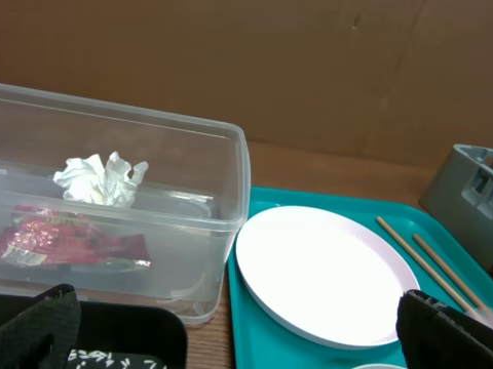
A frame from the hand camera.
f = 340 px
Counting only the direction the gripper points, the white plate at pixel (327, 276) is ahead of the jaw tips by 194 millimeters.
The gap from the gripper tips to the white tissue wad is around 276 millimeters.
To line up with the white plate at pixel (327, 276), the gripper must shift right.
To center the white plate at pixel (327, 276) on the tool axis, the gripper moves 89 millimeters to the right and 160 millimeters down.
